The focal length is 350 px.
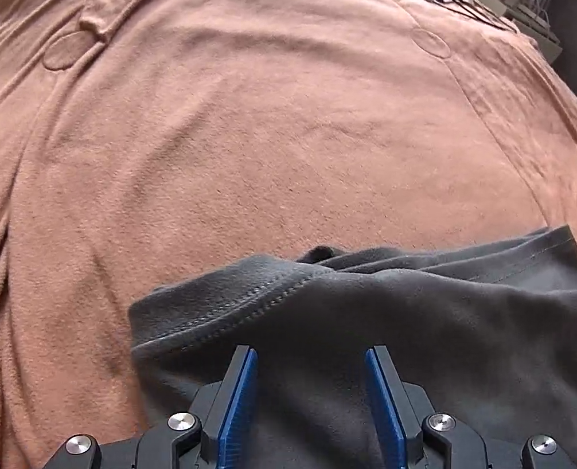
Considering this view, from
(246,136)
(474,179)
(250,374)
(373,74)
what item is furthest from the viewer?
(373,74)

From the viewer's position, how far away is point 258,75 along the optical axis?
248mm

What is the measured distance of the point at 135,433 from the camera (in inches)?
4.43

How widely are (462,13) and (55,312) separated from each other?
2.130 ft

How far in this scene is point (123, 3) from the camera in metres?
0.262

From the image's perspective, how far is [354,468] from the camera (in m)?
0.107

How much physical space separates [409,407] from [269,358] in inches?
2.25

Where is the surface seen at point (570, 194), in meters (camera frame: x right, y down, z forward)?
(0.292, -0.049, 0.280)

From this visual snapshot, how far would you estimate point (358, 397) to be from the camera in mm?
120

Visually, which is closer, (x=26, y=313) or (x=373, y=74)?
(x=26, y=313)

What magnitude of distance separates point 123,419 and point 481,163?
0.978 feet

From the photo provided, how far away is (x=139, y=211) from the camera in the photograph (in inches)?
6.56

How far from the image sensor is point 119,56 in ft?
0.758

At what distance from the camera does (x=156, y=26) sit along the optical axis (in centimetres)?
25.5

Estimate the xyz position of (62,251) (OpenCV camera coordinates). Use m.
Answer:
(-0.111, 0.006, 0.147)

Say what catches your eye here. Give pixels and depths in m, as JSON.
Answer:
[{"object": "grey garment", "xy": [420, 323], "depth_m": 0.132}, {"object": "bed", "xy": [190, 122], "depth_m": 0.207}]

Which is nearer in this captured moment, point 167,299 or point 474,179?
point 167,299

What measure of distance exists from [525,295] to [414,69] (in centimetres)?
25.5
